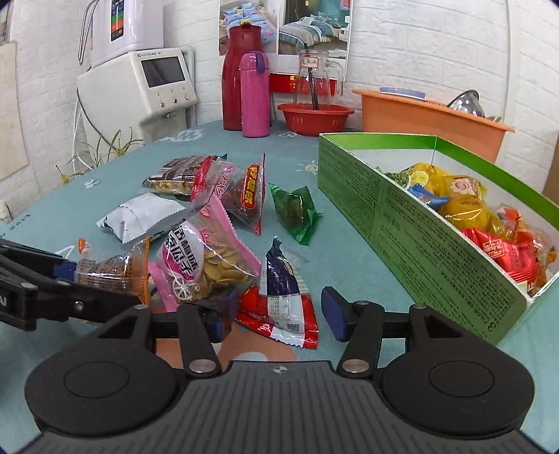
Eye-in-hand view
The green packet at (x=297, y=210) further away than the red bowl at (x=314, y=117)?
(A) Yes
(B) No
(B)

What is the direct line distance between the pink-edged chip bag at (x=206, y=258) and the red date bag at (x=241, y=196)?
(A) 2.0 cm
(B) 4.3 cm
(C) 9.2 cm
(C)

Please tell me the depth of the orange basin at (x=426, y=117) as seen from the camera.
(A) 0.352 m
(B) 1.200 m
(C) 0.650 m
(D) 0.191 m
(A)

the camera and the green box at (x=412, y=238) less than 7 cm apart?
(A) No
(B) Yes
(A)

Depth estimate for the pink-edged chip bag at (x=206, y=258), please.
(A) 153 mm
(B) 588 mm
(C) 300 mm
(A)

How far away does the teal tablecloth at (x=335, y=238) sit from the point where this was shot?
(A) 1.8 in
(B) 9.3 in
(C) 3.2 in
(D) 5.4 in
(B)

